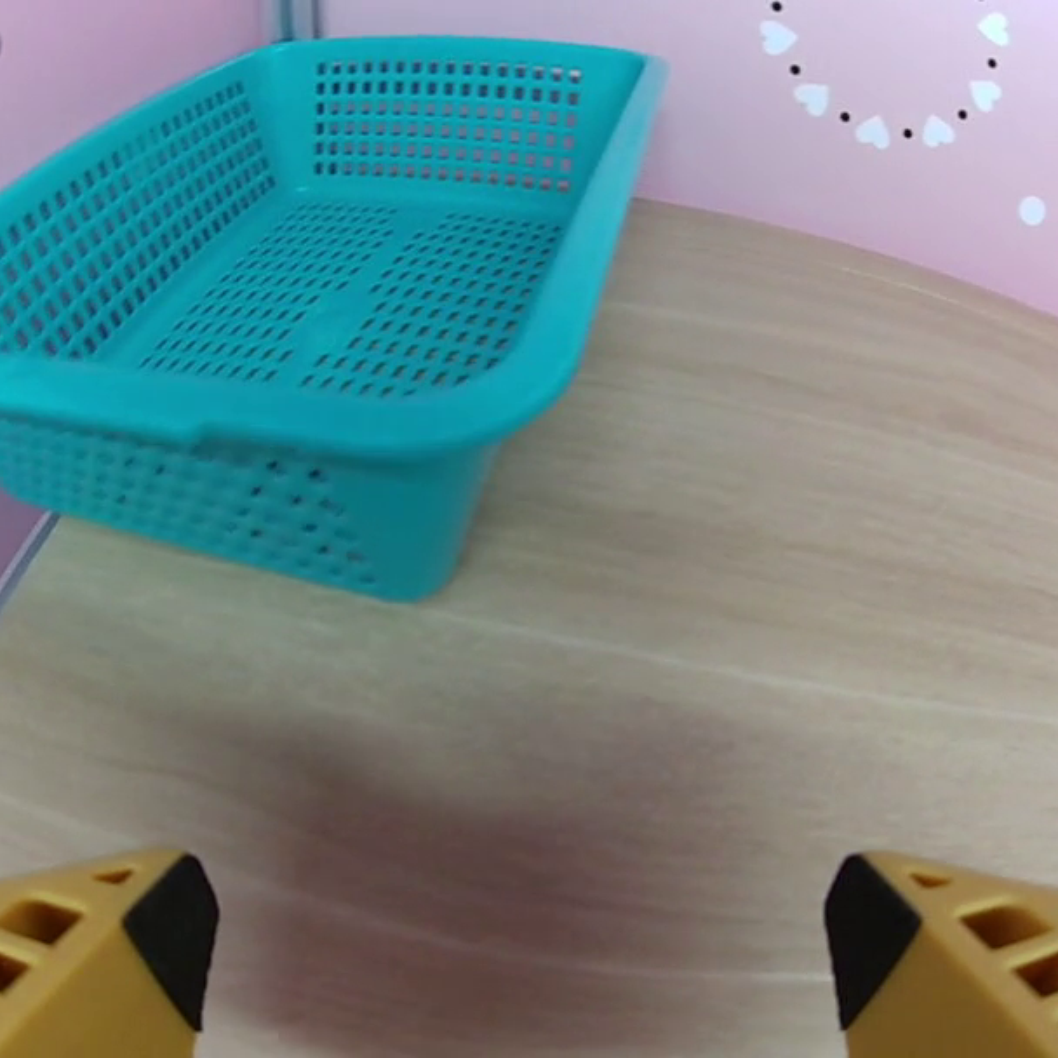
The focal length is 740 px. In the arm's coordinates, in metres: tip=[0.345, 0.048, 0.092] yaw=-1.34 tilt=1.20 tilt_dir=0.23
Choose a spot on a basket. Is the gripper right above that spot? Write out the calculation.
Basket: pixel (256, 324)
Spot straight below the gripper: (510, 976)
Error right in the picture ≈ -0.120 m
Error up in the picture ≈ 0.266 m
Picture right, in the arm's axes = (cos(yaw), sin(yaw)) = (cos(-1.34), sin(-1.34)) = (0.229, -0.973)
Picture up, in the arm's axes = (-sin(yaw), cos(yaw)) = (0.973, 0.229)
Move = error right · picture right + error up · picture up = -0.120 · (0.229, -0.973) + 0.266 · (0.973, 0.229) = (0.231, 0.178) m
Target = tip + move = (0.345, 0.048) + (0.231, 0.178) = (0.576, 0.226) m
Distance to move = √(0.231² + 0.178²) = 0.292 m
Lined up (within 0.02 m)? 0.292 ≥ 0.02, so no
